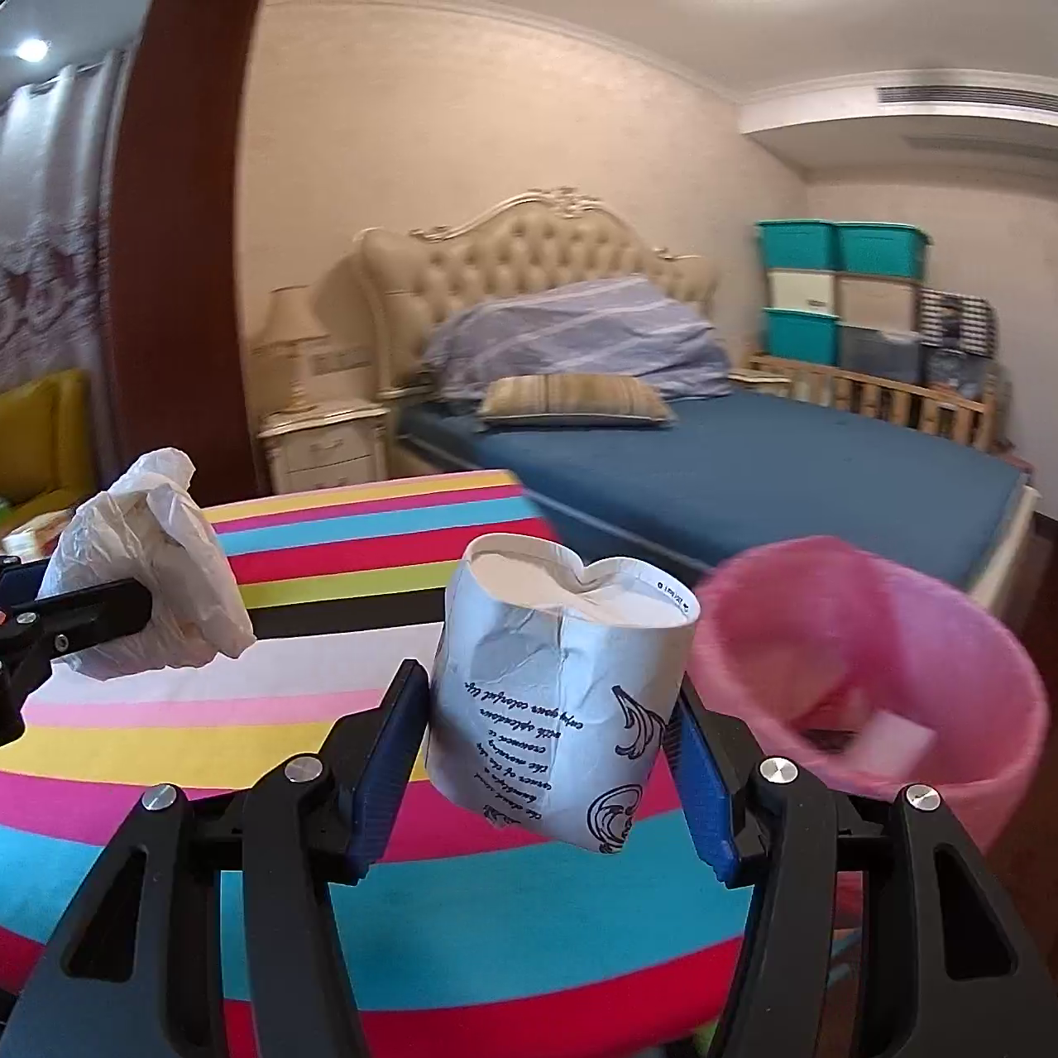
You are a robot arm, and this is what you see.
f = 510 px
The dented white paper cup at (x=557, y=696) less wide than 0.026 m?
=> no
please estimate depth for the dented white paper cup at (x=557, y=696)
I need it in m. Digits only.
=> 0.090
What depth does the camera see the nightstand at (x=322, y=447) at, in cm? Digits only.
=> 163.6
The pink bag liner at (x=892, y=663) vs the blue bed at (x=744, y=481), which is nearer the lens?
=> pink bag liner
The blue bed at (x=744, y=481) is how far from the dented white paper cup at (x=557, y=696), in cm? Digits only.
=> 97.1
